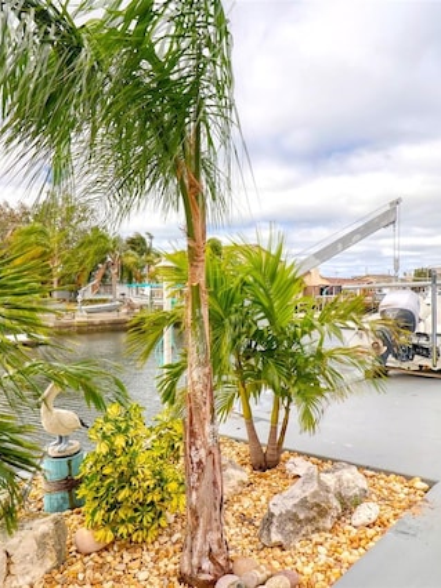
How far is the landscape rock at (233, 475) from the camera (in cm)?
303.7
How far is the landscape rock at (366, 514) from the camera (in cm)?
256.6
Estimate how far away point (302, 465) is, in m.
3.242
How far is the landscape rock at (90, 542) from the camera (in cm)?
229.1
